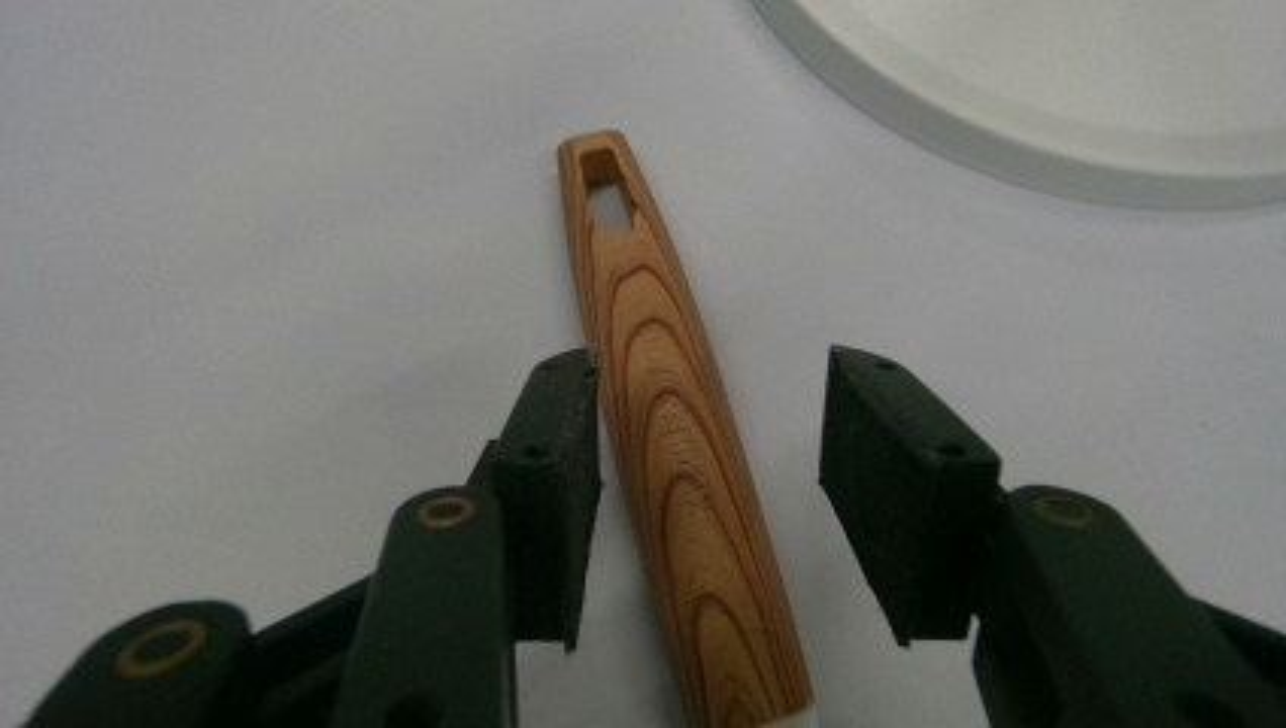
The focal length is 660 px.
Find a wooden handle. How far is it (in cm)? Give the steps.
Pixel: (668, 456)
Edges: (614, 453), (731, 420)
Span in pixels = sqrt((731 - 614)^2 + (453 - 420)^2) = 122 px
Physical span: about 2.2 cm
Depth = focal length * physical span / span in pixels = 660 * 2.2 / 122 = 11.9 cm
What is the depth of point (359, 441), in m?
0.134
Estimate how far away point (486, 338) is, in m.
0.141
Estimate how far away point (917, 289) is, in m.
0.144
